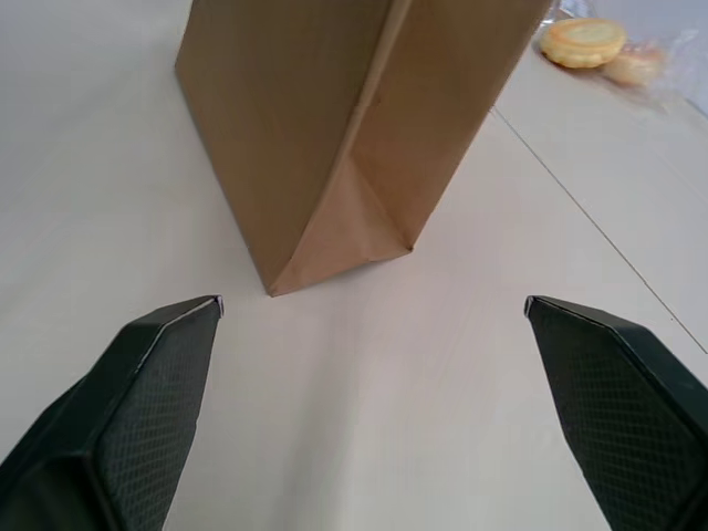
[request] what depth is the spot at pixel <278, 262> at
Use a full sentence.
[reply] From the viewpoint of this photo, the spot at pixel <278, 262> is 19.8 centimeters away.
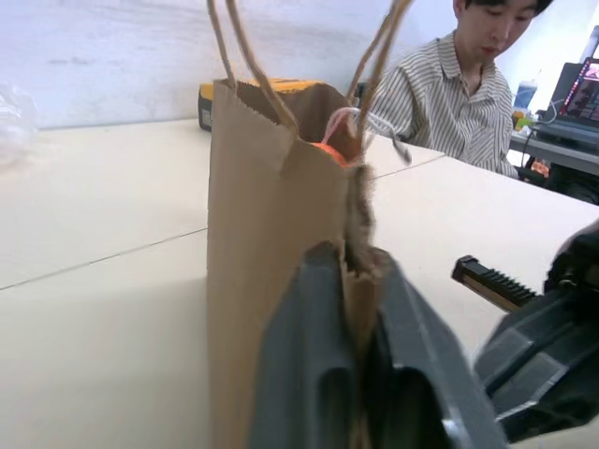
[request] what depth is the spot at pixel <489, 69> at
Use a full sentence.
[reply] From the viewpoint of this photo, the spot at pixel <489, 69> is 93.8 centimeters away.
